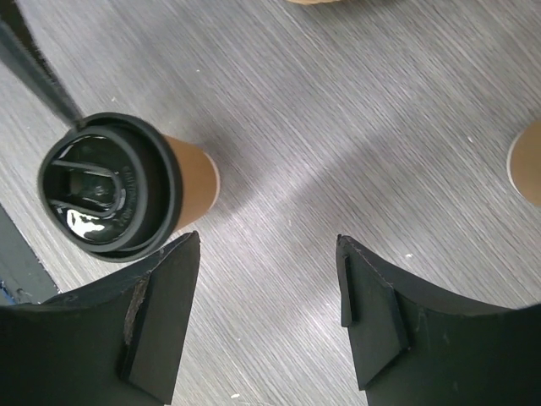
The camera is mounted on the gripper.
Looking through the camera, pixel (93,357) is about 6 cm away.
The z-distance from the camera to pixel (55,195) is 19 cm.
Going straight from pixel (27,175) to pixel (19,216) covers 4 cm.
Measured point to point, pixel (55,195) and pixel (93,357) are 16 cm apart.
